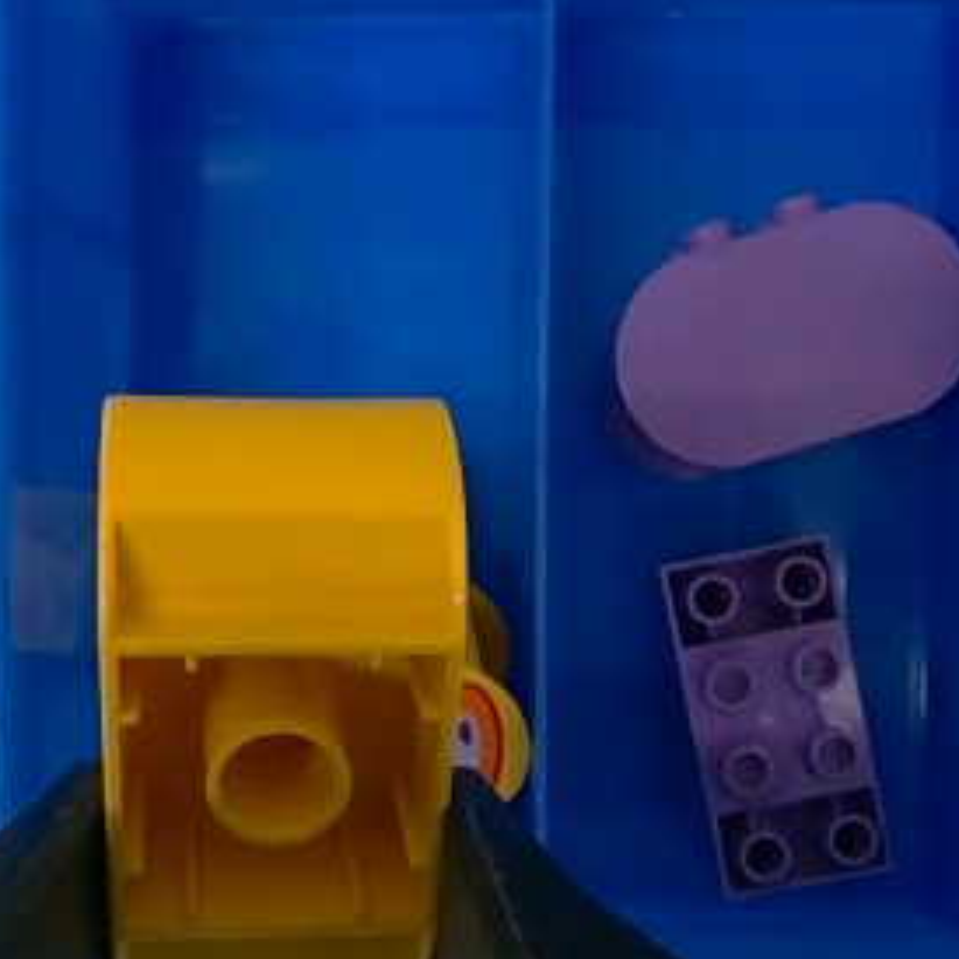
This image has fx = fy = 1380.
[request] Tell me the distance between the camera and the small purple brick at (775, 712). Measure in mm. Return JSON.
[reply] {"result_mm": 253}
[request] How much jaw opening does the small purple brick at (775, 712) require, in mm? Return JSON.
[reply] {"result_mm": 31}
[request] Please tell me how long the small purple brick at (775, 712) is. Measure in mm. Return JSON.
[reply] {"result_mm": 62}
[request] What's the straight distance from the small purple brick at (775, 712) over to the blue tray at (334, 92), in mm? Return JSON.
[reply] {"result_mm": 149}
